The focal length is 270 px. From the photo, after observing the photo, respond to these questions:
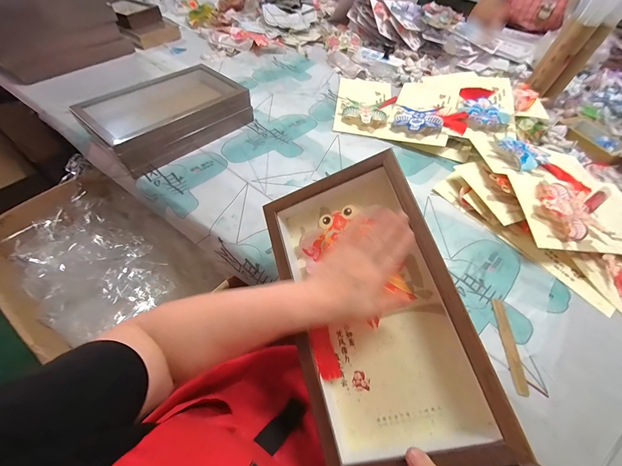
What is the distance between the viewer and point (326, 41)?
43.86 inches

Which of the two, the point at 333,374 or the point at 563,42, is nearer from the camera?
the point at 333,374

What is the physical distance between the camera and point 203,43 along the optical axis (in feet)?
3.476

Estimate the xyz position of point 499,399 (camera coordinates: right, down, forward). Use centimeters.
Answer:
(17.9, 15.8, 25.3)

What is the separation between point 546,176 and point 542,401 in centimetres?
47.6

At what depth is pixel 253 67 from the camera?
973 millimetres

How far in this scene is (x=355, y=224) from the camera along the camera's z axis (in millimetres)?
346

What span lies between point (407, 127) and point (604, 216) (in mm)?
495

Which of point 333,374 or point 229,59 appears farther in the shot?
point 229,59

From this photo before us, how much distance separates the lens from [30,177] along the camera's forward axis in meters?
1.023

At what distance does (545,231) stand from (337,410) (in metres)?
0.502

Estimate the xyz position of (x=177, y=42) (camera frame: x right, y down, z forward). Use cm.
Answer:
(-53.2, -76.0, 106.1)

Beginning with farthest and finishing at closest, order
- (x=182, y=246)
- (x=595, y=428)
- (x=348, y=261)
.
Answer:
(x=182, y=246) → (x=595, y=428) → (x=348, y=261)

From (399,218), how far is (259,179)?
388 millimetres

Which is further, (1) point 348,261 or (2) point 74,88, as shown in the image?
(2) point 74,88

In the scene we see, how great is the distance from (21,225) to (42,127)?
0.457 m

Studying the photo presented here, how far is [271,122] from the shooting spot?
2.500 ft

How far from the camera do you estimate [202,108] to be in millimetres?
634

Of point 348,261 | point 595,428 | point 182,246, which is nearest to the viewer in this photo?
point 348,261

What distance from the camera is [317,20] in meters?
1.241

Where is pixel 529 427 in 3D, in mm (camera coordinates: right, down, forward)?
(306, 272, 372)

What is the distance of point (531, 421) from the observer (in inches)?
14.70

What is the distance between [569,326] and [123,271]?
0.905 m
